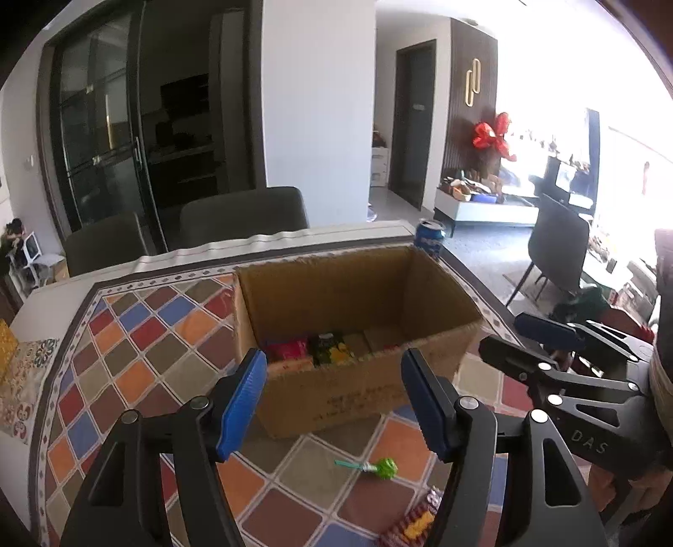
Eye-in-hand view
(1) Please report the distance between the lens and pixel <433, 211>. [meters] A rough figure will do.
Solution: I'd say 2.53 meters.
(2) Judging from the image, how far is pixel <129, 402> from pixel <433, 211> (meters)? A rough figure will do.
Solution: Roughly 2.82 meters in a straight line.
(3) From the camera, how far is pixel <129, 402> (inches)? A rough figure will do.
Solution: 11 inches from the camera.
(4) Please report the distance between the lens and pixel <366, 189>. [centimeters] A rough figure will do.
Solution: It's about 146 centimeters away.
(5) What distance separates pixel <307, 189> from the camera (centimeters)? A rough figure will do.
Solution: 137 centimeters.
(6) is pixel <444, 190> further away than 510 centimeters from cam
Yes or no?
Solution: no
